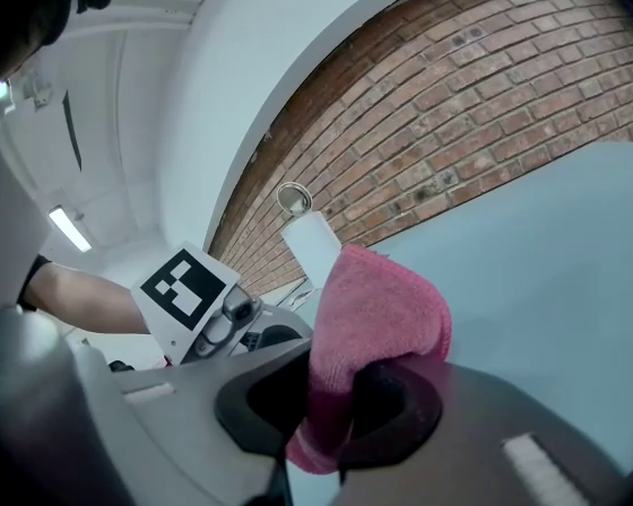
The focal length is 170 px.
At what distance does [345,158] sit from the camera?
0.560 metres

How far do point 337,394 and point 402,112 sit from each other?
63.6 centimetres

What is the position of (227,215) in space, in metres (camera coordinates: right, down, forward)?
(-0.659, -0.280, 1.195)

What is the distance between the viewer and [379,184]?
1.739ft

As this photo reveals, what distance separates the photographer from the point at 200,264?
0.133 meters

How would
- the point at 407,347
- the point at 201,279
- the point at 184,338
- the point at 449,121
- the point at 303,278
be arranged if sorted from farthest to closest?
the point at 303,278, the point at 449,121, the point at 201,279, the point at 184,338, the point at 407,347

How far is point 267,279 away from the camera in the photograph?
48.24 inches

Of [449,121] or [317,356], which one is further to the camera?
[449,121]

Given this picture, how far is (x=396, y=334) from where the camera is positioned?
74 mm

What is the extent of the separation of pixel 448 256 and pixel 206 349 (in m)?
0.338

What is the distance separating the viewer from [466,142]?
0.323 meters

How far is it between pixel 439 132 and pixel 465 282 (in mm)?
458

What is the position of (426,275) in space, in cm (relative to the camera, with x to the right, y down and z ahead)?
(17.3, 3.5, 23.6)

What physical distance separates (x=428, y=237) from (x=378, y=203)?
0.250m

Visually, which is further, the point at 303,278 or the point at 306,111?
the point at 303,278

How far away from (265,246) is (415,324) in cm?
106.3

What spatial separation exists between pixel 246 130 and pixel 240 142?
0.235 feet

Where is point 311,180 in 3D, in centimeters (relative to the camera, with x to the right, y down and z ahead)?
(-2.4, -30.1, 67.8)

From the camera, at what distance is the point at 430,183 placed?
432mm

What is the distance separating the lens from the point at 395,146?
44.8 centimetres

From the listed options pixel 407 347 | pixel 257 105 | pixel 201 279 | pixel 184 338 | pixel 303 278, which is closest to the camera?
pixel 407 347

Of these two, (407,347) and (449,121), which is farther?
(449,121)

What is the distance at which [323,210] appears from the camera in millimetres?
705
